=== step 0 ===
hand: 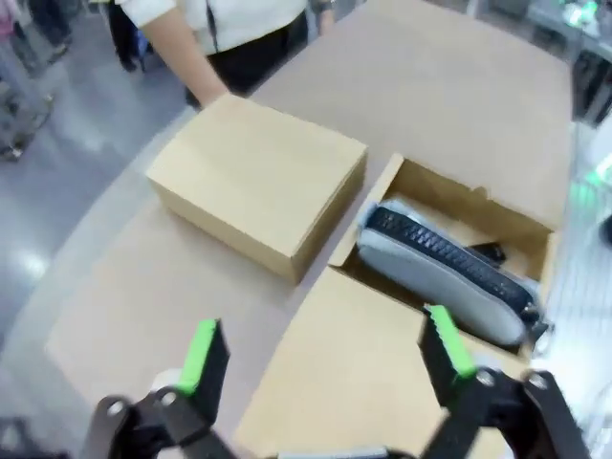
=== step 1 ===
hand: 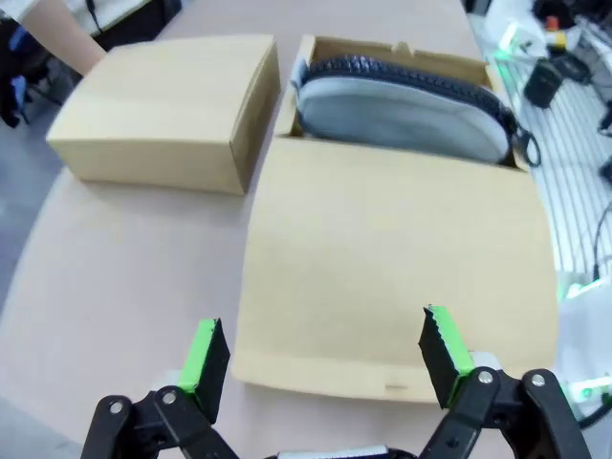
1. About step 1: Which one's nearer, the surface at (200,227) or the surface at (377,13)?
the surface at (200,227)
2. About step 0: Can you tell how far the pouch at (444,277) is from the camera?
12.1 inches
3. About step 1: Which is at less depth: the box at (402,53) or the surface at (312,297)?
the surface at (312,297)
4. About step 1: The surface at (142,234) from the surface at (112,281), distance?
2.4 inches
